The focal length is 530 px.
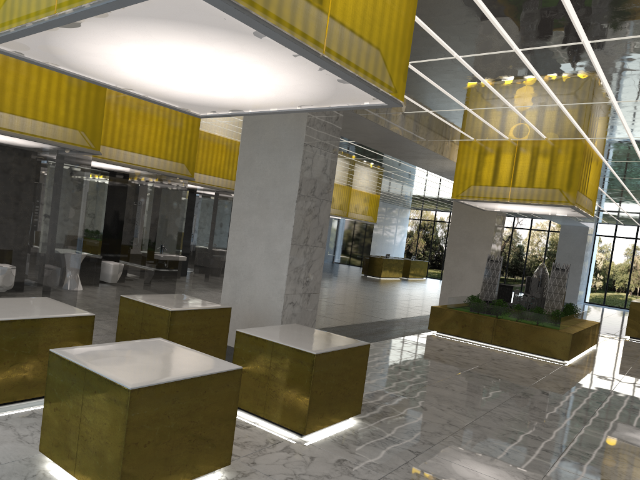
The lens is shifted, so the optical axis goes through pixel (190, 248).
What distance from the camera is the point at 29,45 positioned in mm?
5336

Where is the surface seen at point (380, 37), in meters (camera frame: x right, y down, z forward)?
(1.89, -2.10, 5.30)

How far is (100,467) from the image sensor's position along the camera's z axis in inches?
186

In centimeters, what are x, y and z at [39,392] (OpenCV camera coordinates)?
(-196, 186, 689)

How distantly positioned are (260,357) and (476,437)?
3.43 metres

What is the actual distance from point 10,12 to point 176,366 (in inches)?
146

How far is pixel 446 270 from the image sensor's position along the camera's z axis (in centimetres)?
2158

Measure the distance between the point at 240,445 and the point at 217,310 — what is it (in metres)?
3.14

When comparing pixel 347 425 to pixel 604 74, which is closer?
pixel 347 425

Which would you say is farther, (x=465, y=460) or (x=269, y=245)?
(x=269, y=245)

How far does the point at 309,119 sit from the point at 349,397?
5538mm

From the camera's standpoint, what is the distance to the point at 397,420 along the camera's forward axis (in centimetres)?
801

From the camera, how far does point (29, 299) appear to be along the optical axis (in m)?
7.91

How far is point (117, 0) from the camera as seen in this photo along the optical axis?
152 inches

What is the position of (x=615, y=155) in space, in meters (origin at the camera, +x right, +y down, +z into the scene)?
(12.23, -2.65, 15.34)

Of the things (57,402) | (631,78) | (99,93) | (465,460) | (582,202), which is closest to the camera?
(57,402)

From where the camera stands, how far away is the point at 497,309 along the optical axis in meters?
15.6

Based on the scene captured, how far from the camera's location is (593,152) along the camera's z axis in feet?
48.8

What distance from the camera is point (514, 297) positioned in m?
17.1

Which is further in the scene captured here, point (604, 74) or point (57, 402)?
point (604, 74)

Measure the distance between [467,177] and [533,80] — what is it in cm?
627

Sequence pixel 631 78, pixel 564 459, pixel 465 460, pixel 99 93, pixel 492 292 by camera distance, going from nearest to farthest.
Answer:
pixel 465 460 → pixel 564 459 → pixel 631 78 → pixel 99 93 → pixel 492 292

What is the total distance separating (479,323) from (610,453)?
8318 mm
